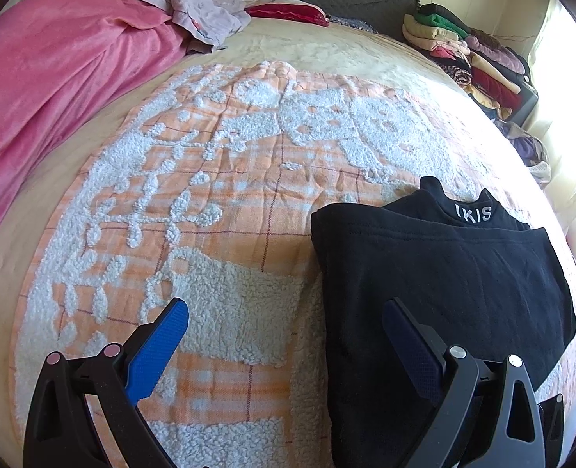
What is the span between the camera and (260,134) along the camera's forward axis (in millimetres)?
258

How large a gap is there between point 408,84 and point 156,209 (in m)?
0.668

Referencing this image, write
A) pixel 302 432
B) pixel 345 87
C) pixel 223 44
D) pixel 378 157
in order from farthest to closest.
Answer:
pixel 223 44 → pixel 345 87 → pixel 378 157 → pixel 302 432

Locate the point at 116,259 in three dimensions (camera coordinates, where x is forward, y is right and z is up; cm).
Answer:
(15.4, -13.5, -2.0)

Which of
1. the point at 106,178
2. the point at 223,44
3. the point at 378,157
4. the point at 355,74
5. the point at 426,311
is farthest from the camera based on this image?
the point at 223,44

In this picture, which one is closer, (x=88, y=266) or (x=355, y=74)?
(x=88, y=266)

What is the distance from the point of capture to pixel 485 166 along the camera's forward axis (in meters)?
0.339

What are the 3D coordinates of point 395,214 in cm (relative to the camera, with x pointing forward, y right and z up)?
(16.5, 7.9, 1.4)

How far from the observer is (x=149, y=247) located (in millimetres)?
164

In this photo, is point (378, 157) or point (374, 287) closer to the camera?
point (374, 287)

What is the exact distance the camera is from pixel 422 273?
14.9 centimetres

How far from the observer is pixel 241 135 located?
25.5cm

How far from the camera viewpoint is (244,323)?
0.487 ft

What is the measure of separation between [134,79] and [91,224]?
1.152 feet

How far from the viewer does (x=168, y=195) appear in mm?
192

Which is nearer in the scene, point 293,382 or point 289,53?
point 293,382

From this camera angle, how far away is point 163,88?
31.3cm

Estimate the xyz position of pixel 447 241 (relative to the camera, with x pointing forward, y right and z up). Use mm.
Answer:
(177, 139, -6)

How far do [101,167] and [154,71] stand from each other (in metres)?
0.310

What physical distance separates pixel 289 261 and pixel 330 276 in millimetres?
41

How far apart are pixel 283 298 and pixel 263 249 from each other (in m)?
0.040

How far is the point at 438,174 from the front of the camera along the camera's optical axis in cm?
27.6

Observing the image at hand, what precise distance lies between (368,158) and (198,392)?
0.278 metres
